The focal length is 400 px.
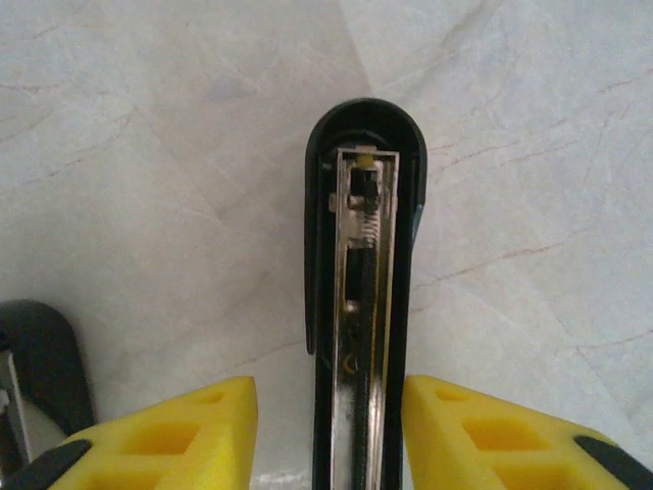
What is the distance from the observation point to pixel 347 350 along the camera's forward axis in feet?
0.295

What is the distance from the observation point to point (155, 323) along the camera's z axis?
11.9 centimetres

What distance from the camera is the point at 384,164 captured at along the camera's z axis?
86 mm

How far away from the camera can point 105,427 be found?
6.8 cm

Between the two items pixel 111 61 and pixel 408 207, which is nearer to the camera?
pixel 408 207

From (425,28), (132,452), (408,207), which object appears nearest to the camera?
(132,452)

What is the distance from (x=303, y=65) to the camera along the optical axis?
11.1 centimetres

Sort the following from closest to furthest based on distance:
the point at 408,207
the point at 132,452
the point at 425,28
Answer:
the point at 132,452 → the point at 408,207 → the point at 425,28

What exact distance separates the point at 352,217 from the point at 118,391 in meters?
0.092

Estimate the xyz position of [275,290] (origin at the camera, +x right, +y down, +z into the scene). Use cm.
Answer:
(-1.3, 1.3, 11.8)

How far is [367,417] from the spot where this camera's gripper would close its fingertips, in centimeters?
1.0

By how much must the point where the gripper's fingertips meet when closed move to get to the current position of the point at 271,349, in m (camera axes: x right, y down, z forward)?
(-0.016, -0.004, 0.027)

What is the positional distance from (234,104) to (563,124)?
0.306ft

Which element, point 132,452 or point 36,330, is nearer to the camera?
point 132,452

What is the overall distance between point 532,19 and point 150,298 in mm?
134

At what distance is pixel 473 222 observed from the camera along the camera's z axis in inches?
4.57

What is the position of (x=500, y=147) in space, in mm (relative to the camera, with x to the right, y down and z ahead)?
(51, -28, 114)

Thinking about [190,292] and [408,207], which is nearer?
[408,207]

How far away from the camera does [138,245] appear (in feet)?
0.382

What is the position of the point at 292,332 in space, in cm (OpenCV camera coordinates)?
(-0.9, 2.6, 11.9)

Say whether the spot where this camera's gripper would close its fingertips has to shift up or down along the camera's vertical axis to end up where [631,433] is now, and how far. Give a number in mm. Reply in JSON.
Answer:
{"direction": "down", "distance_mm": 23}

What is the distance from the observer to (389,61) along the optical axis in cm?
11.1

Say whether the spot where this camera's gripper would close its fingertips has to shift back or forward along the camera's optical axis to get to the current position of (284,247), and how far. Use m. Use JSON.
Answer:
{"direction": "forward", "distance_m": 0.024}

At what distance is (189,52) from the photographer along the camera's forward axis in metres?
0.110

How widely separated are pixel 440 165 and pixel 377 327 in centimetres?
5.3

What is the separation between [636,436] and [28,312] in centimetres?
18.1

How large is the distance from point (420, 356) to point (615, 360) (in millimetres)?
60
